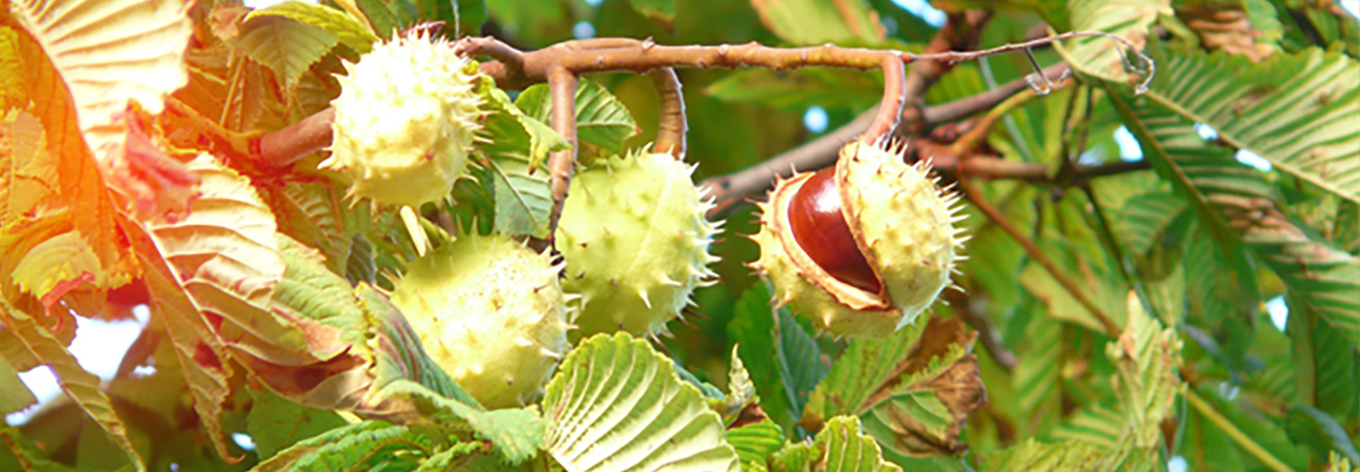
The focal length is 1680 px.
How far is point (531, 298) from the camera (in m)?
0.41
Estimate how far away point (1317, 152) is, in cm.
61.8
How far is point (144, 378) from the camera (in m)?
0.51
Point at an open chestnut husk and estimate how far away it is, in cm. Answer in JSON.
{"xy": [861, 243], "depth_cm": 47.0}
